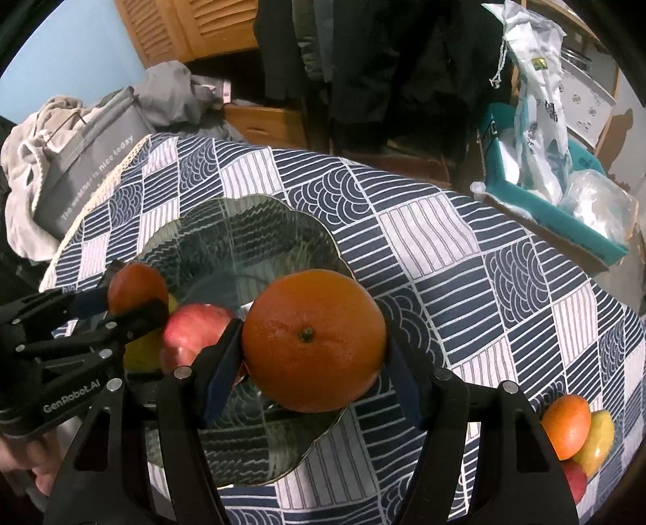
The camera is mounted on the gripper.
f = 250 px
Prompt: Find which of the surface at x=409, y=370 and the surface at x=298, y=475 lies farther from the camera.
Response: the surface at x=298, y=475

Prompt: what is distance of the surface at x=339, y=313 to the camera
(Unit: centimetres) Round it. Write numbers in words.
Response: nine centimetres

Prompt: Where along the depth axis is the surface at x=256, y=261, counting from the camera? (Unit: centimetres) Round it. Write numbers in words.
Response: twenty-four centimetres

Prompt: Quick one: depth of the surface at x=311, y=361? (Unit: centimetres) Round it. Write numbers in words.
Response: nine centimetres

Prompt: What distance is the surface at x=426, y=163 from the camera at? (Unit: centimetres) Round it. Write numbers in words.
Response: fifty-six centimetres

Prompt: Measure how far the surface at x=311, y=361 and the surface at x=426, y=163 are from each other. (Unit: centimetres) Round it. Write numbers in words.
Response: sixty-three centimetres

